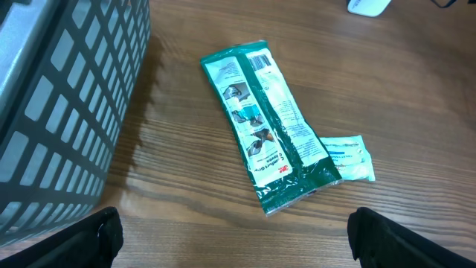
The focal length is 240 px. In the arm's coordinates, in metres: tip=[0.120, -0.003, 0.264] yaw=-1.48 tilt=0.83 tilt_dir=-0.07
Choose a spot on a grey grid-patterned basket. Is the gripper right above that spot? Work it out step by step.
Grey grid-patterned basket: pixel (67, 112)
Where the gripper would land: (205, 223)
Gap right in the picture ≈ -0.124 m
Gap up in the picture ≈ 0.082 m
Picture right, in the arm's axes = (cos(yaw), sin(yaw)) = (cos(-1.48), sin(-1.48)) = (0.091, -0.996)
Picture up, in the arm's axes = (-sin(yaw), cos(yaw)) = (0.996, 0.091)
Move = gap right · picture right + gap up · picture up = -0.124 · (0.091, -0.996) + 0.082 · (0.996, 0.091) = (0.070, 0.131) m
Target = tip + move = (0.120, -0.003) + (0.070, 0.131) = (0.190, 0.128) m
Distance to move = √(0.070² + 0.131²) = 0.149 m
Lined up (within 0.02 m)? 0.149 ≥ 0.02, so no
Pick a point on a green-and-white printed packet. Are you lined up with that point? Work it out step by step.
Green-and-white printed packet: pixel (268, 127)
Where the gripper would land: (205, 223)
Gap right in the picture ≈ 0.095 m
Gap up in the picture ≈ 0.149 m
Picture right, in the arm's axes = (cos(yaw), sin(yaw)) = (cos(-1.48), sin(-1.48)) = (0.091, -0.996)
Picture up, in the arm's axes = (-sin(yaw), cos(yaw)) = (0.996, 0.091)
Move = gap right · picture right + gap up · picture up = 0.095 · (0.091, -0.996) + 0.149 · (0.996, 0.091) = (0.157, -0.081) m
Target = tip + move = (0.120, -0.003) + (0.157, -0.081) = (0.277, -0.084) m
Distance to move = √(0.157² + (-0.081)²) = 0.177 m
Lined up (within 0.02 m)? 0.177 ≥ 0.02, so no
